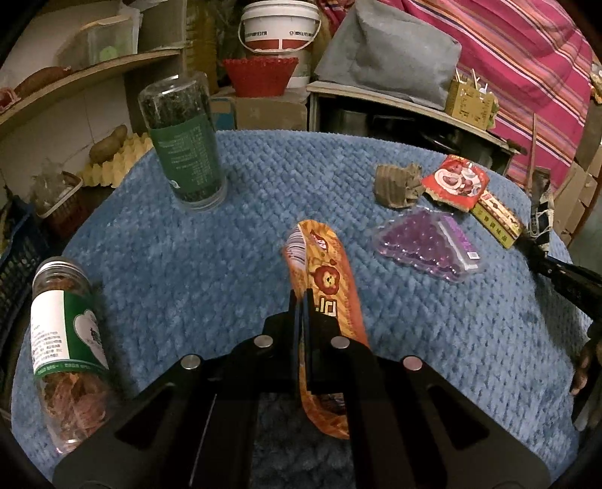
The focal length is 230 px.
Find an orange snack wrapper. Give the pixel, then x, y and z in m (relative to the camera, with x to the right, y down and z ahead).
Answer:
(327,271), at (0.016, 0.019, 0.140)

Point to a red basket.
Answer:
(260, 75)

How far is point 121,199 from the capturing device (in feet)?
0.720

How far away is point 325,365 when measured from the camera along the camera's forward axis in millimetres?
71

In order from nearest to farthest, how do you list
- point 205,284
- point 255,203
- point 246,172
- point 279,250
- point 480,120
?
point 205,284 → point 279,250 → point 255,203 → point 246,172 → point 480,120

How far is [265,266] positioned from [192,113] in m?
0.129

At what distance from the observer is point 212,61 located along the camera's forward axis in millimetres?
599

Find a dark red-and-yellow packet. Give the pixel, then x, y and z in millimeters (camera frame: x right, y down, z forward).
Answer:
(496, 218), at (233, -26, 204)

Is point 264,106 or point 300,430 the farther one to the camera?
point 264,106

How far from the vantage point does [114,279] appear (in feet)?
0.470

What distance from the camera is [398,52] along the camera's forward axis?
504mm

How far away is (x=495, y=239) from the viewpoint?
0.208m

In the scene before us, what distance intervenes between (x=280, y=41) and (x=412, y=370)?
0.908 m

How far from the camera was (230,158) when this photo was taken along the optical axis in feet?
0.898

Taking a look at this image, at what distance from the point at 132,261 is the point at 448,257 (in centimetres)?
27.5

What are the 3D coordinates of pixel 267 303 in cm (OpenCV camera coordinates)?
(-2.2, 4.1, 14.6)

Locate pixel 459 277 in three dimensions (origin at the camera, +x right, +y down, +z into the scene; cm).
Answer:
(13.7, 3.2, 16.6)

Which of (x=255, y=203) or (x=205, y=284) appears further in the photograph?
(x=255, y=203)

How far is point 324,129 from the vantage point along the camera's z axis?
763 millimetres

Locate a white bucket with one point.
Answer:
[280,26]

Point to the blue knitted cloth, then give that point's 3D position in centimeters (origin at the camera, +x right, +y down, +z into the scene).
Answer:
(187, 263), at (-8.7, 1.8, 16.4)

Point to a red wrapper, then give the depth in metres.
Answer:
(456, 180), 0.240 metres

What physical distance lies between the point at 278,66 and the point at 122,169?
50.0cm
